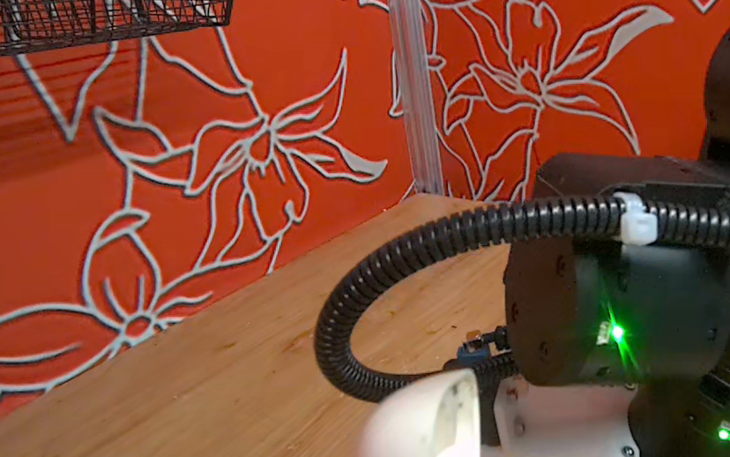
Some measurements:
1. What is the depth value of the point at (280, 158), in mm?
811 mm or so.
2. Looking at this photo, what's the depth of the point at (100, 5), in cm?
It's 63.7 cm away.
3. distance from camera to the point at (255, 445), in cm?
About 48.5 cm from the camera.
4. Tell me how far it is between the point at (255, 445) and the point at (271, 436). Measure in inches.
Looks like 0.5 in.
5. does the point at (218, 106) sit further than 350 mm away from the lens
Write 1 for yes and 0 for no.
1
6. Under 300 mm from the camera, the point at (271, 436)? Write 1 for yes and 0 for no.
0
